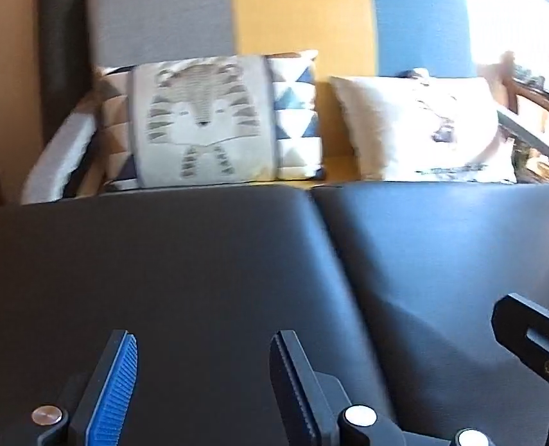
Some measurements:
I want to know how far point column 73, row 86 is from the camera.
93.4 cm
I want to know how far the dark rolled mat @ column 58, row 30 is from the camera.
86.8 cm
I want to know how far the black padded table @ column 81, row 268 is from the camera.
41.0 cm
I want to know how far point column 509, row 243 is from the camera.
48.4 cm
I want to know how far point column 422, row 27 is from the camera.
100.2 cm
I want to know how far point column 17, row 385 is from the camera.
27.9 cm
